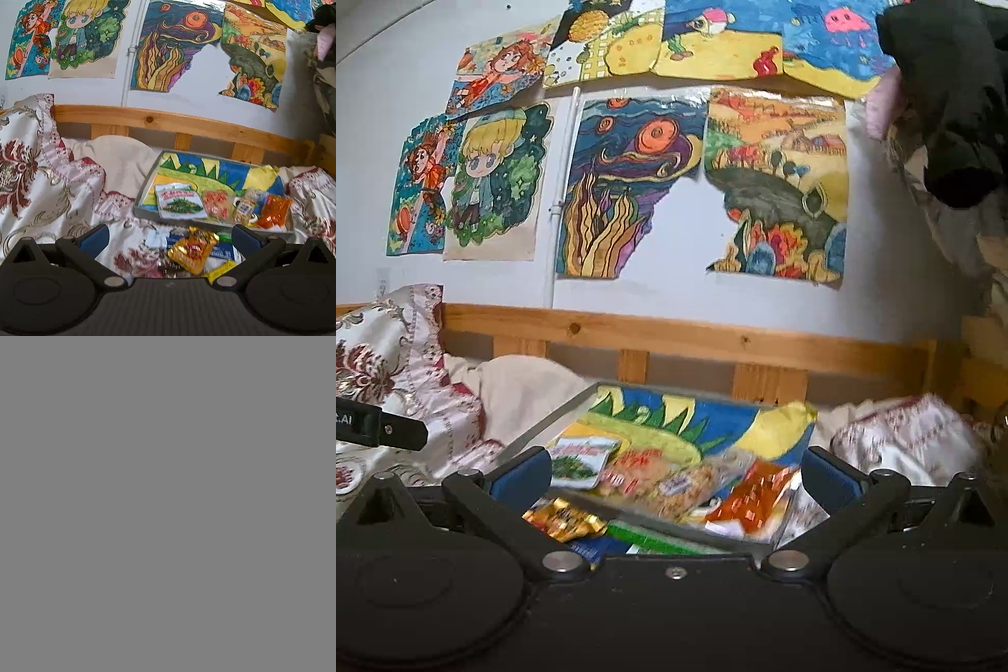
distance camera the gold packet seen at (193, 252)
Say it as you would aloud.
two hundred ninety-seven millimetres
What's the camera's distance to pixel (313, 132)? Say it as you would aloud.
six hundred eight millimetres
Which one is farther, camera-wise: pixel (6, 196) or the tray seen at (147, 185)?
the tray seen at (147, 185)
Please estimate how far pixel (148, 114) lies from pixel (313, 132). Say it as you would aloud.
six hundred forty-nine millimetres
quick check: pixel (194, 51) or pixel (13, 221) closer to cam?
pixel (13, 221)
